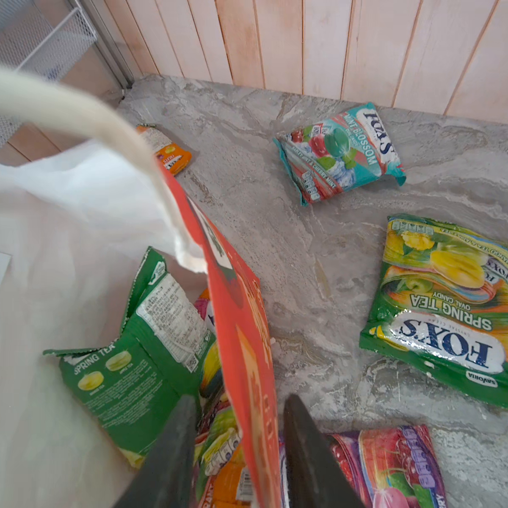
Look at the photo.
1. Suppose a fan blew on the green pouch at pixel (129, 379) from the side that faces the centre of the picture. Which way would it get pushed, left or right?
left
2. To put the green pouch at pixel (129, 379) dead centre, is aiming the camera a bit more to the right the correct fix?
no
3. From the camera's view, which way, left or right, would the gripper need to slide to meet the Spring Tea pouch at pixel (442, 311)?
right
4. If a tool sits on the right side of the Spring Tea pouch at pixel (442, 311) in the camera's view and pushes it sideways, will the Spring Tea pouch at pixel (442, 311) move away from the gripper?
no
